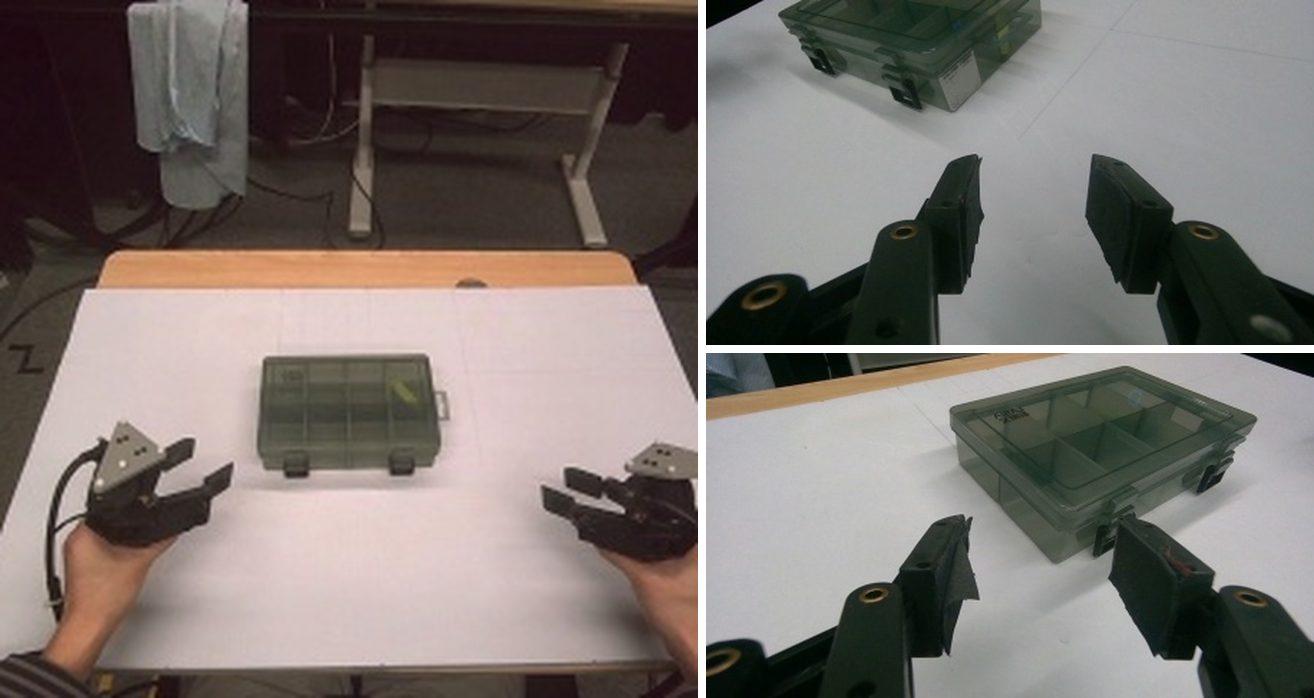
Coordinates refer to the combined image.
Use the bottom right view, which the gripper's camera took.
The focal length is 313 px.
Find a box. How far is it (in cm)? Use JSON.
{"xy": [1100, 445], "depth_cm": 24.5}
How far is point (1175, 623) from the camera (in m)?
0.073
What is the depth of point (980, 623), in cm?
16.7
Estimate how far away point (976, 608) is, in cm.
17.3
